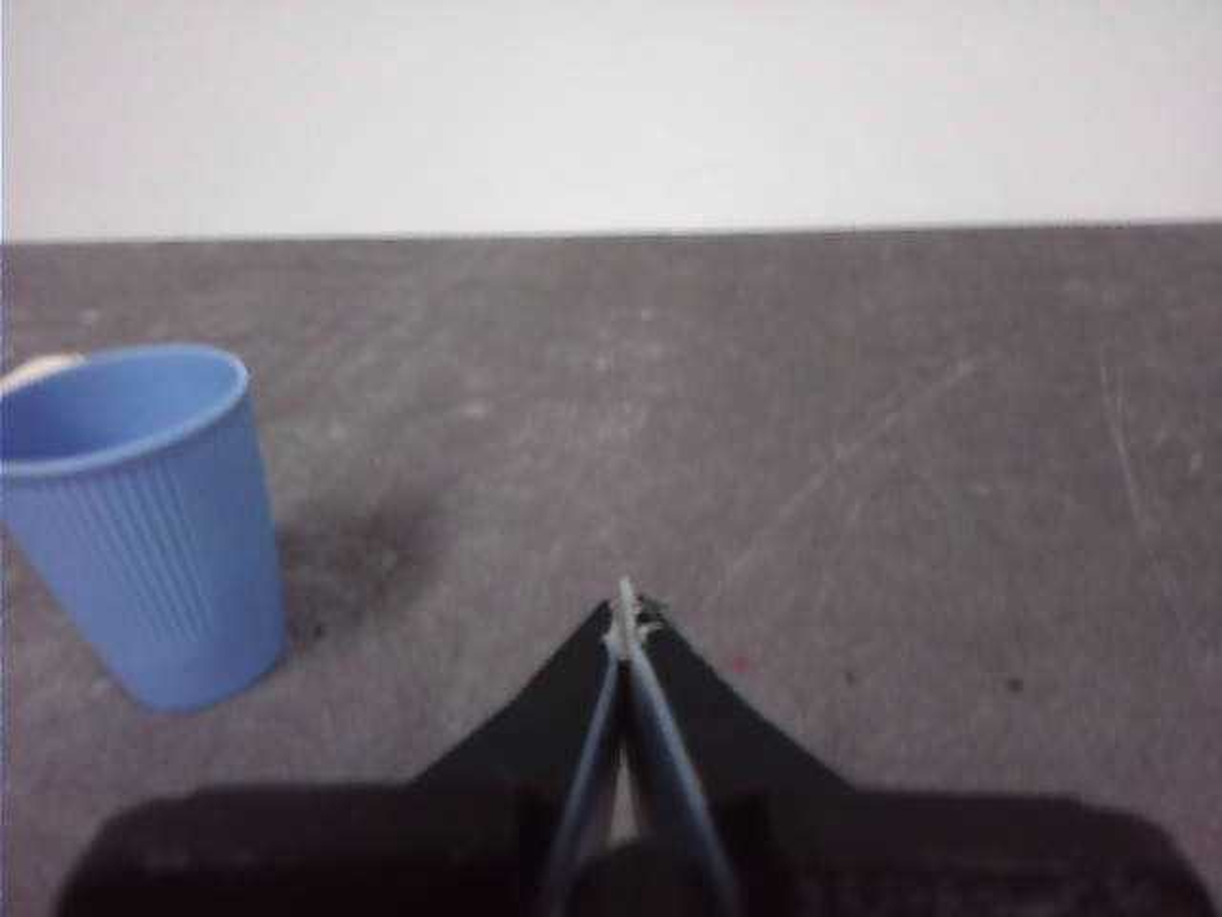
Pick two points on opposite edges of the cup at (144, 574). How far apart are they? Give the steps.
Real span ≈ 12.2 cm
Opposite edges: (109, 350), (166, 707)
Span in the image = √((166 − 109)² + (707 − 350)²) = 362 px
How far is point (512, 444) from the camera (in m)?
0.442
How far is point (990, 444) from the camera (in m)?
0.410
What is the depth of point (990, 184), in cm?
68.1
